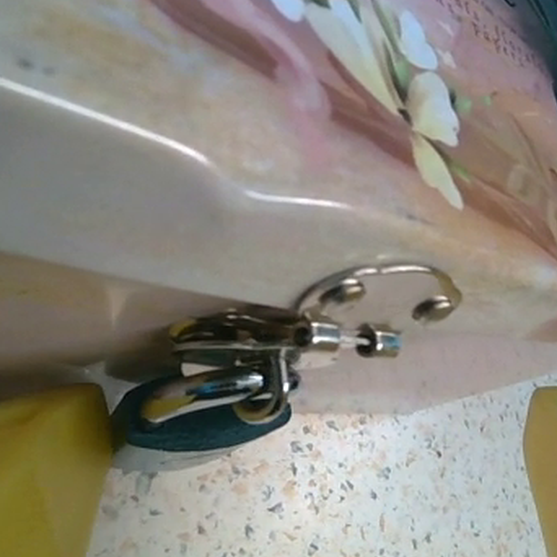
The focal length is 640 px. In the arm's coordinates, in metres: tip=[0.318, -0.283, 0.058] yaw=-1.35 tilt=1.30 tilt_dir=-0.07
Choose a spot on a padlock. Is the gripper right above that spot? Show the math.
Padlock: at (202, 396)
Going straight down, the gripper lands at: (146, 477)
Error right in the image: about -0.019 m, ignoring height (the point only appears right of the landing spot because of the viewpoint)
Error up in the image: about -0.001 m
Image right, in the arm's axes = (cos(yaw), sin(yaw)) = (cos(-1.35), sin(-1.35)) = (0.219, -0.976)
Image up, in the arm's axes = (-sin(yaw), cos(yaw)) = (0.976, 0.219)
Move = error right * image right + error up * image up = -0.019 * (0.219, -0.976) + (-0.001) * (0.976, 0.219) = (-0.005, 0.018) m
New position = tip + move = (0.318, -0.283) + (-0.005, 0.018) = (0.313, -0.265) m
Length of the move = sqrt((-0.005)^2 + 0.018^2) = 0.019 m
Lined up (within 0.02 m)? 0.019 < 0.02, so yes
